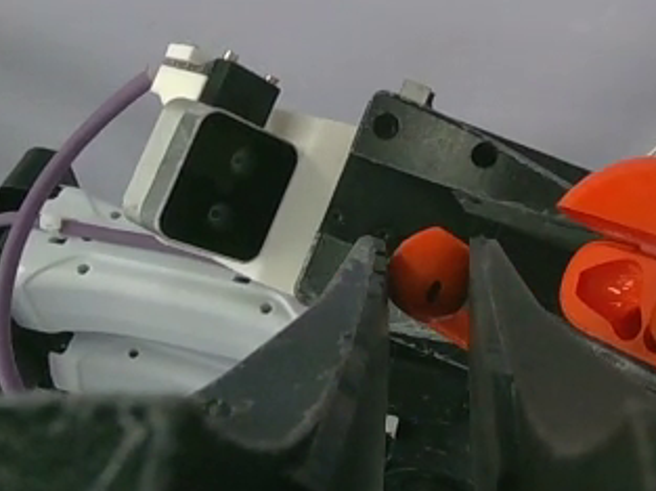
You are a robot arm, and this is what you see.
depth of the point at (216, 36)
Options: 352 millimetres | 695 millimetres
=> 695 millimetres
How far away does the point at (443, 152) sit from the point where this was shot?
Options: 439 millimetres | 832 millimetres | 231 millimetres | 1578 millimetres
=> 231 millimetres
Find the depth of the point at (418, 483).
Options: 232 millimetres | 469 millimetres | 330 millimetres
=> 469 millimetres
